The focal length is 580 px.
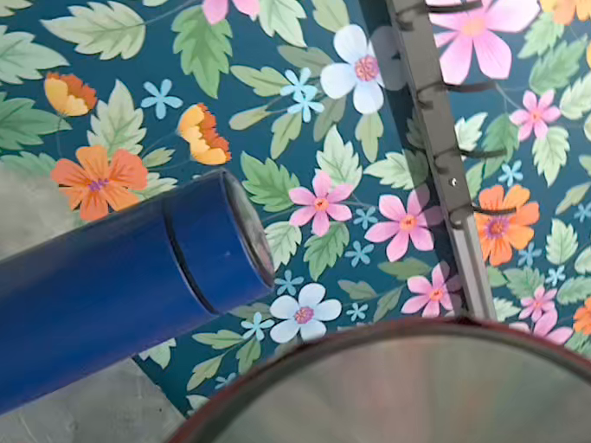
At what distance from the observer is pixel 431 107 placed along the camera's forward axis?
0.547m

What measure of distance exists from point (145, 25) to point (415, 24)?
0.735ft

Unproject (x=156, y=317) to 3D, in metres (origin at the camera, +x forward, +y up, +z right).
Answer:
(0.290, -0.041, -0.059)

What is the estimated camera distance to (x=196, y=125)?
1.879ft

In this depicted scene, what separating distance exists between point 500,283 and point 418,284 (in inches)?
4.60

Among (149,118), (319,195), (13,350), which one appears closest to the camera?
(13,350)

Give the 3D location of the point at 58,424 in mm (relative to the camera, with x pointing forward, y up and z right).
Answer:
(507, -145, -172)

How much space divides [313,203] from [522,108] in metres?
0.249

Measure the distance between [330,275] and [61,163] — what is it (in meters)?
0.288

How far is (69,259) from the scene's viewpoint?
296 mm

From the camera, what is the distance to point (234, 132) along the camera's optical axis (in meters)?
0.582

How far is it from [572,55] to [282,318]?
436 mm

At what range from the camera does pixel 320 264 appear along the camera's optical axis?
682 mm

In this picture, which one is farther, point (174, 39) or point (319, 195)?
point (319, 195)

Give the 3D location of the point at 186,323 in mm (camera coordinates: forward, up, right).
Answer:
(295, -45, -47)

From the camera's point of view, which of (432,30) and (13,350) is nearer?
(13,350)

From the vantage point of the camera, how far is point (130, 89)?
55.0cm

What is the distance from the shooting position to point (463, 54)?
1.831ft

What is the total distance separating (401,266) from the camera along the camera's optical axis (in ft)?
2.303

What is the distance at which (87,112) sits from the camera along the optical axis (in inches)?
21.80

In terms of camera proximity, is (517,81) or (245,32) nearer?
(245,32)

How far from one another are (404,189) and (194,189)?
0.392m

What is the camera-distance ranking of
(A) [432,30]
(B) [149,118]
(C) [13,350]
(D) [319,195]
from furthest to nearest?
(D) [319,195] → (B) [149,118] → (A) [432,30] → (C) [13,350]
